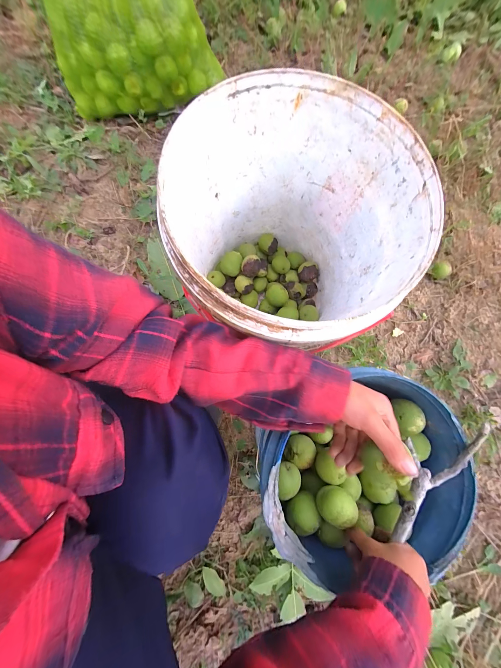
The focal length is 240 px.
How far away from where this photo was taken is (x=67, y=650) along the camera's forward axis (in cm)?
14.1

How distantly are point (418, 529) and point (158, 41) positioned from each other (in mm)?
1029

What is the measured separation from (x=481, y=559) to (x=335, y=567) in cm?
41.9

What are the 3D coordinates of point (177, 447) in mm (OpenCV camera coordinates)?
(-63, 97, 205)

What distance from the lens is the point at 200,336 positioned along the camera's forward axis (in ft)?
0.81

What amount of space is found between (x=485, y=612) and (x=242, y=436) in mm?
550

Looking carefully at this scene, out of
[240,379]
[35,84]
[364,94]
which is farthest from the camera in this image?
[35,84]

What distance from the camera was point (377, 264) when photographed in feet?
1.16

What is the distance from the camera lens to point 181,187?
306mm

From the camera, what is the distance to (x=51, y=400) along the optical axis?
156mm

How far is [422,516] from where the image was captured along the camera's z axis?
0.33 m

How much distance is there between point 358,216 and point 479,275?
48.1 cm

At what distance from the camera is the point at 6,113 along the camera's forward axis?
0.73 m

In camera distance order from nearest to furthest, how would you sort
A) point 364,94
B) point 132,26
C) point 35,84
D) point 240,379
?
point 240,379 < point 364,94 < point 132,26 < point 35,84

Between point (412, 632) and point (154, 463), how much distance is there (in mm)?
245

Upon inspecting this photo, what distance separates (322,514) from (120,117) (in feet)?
3.43

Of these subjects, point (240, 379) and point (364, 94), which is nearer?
point (240, 379)

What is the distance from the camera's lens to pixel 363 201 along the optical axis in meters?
0.37

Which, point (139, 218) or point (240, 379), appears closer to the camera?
point (240, 379)

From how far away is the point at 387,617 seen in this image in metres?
0.20

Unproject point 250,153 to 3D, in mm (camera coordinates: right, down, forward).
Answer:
(0, -272, 362)

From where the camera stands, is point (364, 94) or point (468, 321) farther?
point (468, 321)

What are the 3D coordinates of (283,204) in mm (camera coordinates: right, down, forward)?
(65, -255, 474)
